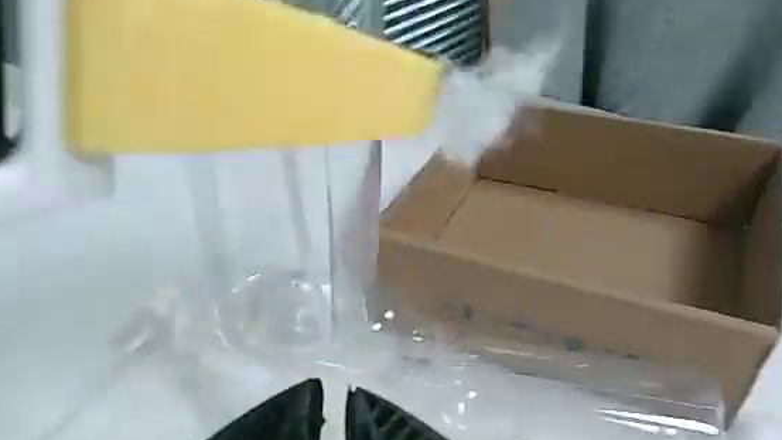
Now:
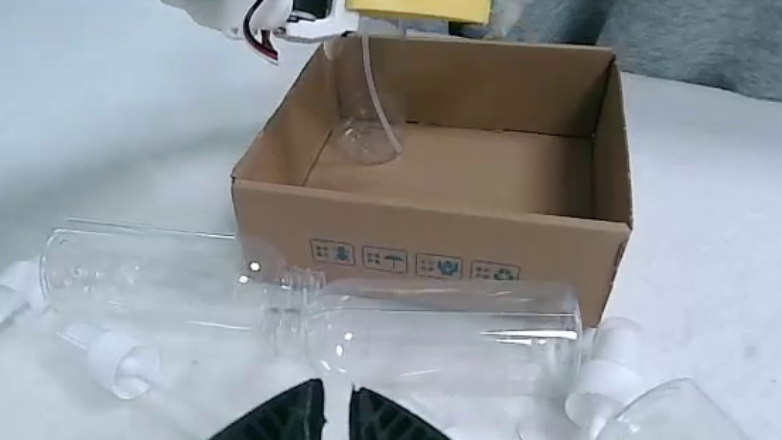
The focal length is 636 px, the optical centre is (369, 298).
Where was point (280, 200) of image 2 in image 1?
[418, 256]
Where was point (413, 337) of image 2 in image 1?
[536, 406]
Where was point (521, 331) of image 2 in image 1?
[650, 416]
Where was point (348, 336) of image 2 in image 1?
[472, 394]
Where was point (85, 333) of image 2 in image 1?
[223, 359]
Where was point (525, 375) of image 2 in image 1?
out of view
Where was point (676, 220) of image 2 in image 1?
out of view
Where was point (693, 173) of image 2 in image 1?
out of view
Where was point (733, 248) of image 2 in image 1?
out of view
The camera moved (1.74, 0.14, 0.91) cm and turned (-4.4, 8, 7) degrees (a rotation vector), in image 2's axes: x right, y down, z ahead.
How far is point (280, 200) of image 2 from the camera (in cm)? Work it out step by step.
In image 1: (418, 256)
Lens distortion: small
Corrected for the turn = (418, 256) rotated by (4.4, -8, -7) degrees = (321, 206)
Shift in x = 321 - 280 = 41 px
Pixels from centre = 321 - 369 = -48 px
Depth = (focal length × move right - pixels from centre × move ahead) / shift = (636 × 1.74 - (-48) × 0.91) / 41 = (1106.64 - (-43.68)) / 41 = 1150.32 / 41 = 28.1 cm
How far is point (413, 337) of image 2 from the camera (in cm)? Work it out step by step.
In image 1: (536, 406)
Lens distortion: small
Corrected for the turn = (536, 406) rotated by (4.4, -8, -7) degrees = (451, 339)
Shift in x = 451 - 413 = 38 px
Pixels from centre = 451 - 369 = 82 px
Depth = (focal length × move right - pixels from centre × move ahead) / shift = (636 × 1.74 - 82 × 0.91) / 38 = (1106.64 - 74.62) / 38 = 1032.02 / 38 = 27.2 cm
